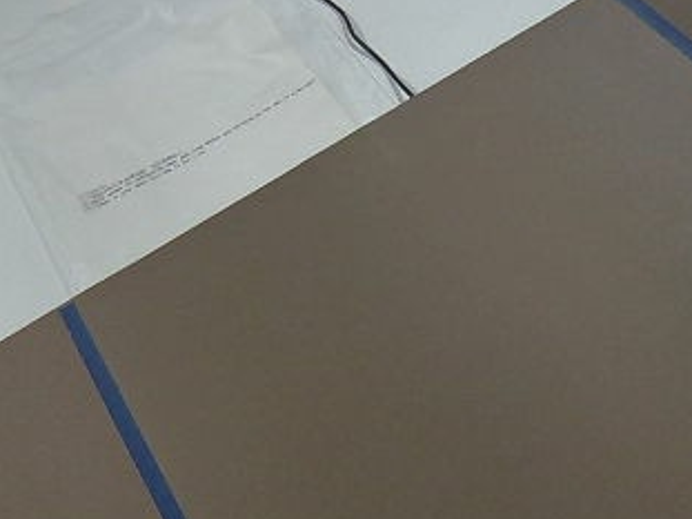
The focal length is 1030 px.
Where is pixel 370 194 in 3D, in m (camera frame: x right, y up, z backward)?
(0.015, 0.039, -0.628)

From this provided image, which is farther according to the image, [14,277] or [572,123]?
[14,277]

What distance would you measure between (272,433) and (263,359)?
46 mm

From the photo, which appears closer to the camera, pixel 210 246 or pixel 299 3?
pixel 210 246

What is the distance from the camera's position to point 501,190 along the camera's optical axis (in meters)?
0.61

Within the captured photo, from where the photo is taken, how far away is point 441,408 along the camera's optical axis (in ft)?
1.75

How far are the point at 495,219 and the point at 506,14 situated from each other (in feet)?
1.00

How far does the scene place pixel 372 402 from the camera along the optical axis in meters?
0.55

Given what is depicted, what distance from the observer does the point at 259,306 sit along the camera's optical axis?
1.972ft

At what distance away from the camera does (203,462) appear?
21.73 inches

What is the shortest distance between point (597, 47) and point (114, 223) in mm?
384

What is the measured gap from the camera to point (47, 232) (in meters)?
0.82

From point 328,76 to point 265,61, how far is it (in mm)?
60

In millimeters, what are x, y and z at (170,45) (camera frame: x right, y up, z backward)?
(-147, 180, -914)

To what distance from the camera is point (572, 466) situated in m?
0.50

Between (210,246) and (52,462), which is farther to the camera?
(210,246)

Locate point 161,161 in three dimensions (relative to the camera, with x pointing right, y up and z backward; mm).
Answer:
(-143, 76, -837)

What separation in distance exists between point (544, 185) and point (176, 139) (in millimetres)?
352

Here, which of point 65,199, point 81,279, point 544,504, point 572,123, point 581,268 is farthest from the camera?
point 65,199

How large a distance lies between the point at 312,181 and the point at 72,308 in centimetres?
16.1

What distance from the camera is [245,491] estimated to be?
0.54m

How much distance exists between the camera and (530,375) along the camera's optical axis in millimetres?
532

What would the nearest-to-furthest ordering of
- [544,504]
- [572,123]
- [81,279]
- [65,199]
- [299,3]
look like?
[544,504] → [572,123] → [81,279] → [65,199] → [299,3]
